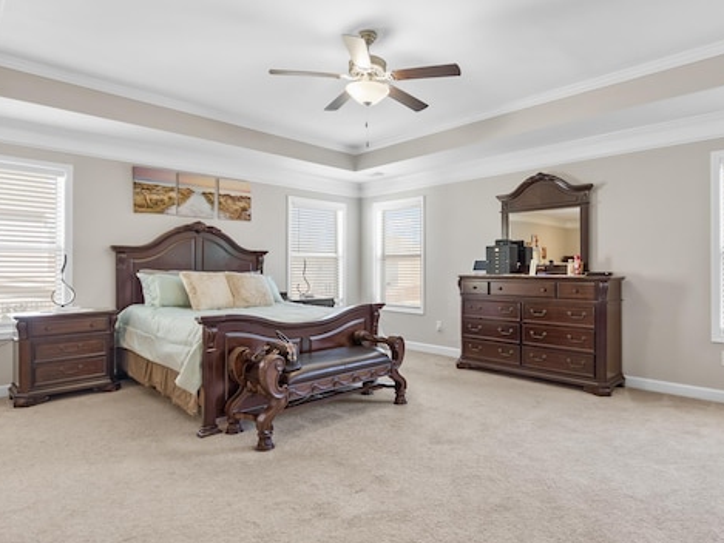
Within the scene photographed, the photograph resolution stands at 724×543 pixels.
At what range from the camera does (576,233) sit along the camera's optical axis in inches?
187

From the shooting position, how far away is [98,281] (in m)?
4.91

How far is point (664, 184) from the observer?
4108 mm

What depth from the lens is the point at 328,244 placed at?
687 centimetres

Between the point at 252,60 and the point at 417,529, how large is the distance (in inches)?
135

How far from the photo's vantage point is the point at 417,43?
3300mm

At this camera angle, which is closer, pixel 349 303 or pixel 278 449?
pixel 278 449

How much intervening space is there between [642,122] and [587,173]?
774mm

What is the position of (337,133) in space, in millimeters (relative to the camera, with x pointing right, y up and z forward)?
(-279, 1654, 5537)

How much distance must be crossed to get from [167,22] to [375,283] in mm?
4522

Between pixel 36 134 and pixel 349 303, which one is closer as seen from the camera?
pixel 36 134

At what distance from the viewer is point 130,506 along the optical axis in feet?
7.73

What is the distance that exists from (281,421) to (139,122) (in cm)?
303

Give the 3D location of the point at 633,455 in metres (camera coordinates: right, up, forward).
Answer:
(1.70, -1.15, 2.76)

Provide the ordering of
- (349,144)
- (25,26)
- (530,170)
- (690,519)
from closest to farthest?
(690,519)
(25,26)
(530,170)
(349,144)

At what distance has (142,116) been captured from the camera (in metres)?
4.45

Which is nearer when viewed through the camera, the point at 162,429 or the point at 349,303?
the point at 162,429

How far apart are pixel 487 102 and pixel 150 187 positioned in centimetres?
368

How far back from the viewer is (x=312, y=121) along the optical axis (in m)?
5.10

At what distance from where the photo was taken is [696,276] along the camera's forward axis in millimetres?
3924

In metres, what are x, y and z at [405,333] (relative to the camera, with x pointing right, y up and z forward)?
(0.64, -0.89, 6.57)

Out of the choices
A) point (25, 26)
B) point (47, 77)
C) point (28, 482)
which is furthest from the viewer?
point (47, 77)

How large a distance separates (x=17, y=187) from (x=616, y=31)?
17.1 ft
